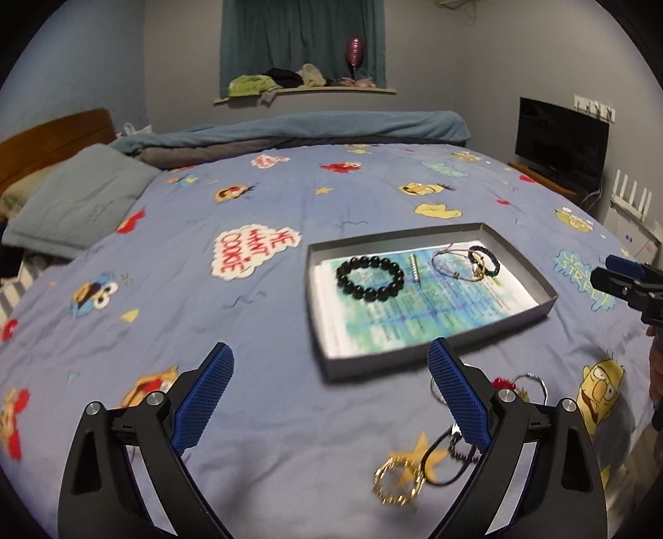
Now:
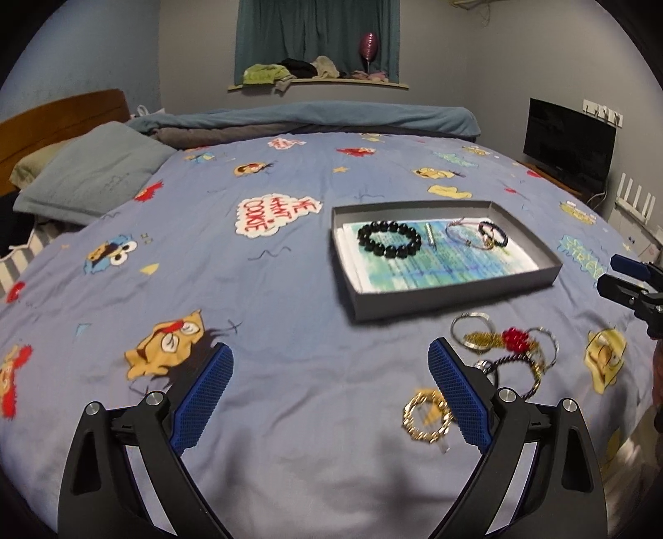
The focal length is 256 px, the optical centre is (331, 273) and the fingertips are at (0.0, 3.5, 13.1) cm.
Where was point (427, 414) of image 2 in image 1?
[399, 478]
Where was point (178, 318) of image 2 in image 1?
[157, 373]
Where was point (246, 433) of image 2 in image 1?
[224, 495]
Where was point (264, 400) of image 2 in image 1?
[239, 464]
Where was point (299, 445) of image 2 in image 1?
[273, 507]
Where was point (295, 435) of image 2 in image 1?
[268, 498]
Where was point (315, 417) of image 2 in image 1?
[288, 481]
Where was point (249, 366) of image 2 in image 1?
[224, 432]
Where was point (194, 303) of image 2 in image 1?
[172, 357]
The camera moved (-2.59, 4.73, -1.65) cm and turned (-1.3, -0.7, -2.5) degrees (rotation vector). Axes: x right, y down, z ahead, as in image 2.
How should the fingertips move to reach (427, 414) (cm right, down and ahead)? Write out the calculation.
Same point in image 1: (399, 478)
Lens distortion: too large to triangulate
Depth ≈ 16.3 cm
Right of the camera ≈ 7.4 cm
Down from the camera ≈ 10.7 cm
From the fingertips = (right, down, depth) - fingertips = (7.4, 10.7, 16.3) - (0.0, 3.5, 13.1) = (7.4, 7.2, 3.2) cm
Between the fingers? no
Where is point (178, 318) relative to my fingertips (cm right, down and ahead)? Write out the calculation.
Same point in image 1: (157, 373)
Lens distortion: too large to triangulate
Depth ≈ 23.8 cm
Right of the camera ≈ -16.5 cm
Down from the camera ≈ 4.9 cm
From the fingertips = (right, down, depth) - fingertips = (-16.5, 4.9, 23.8) - (0.0, 3.5, 13.1) = (-16.5, 1.4, 10.7) cm
Between the fingers? no
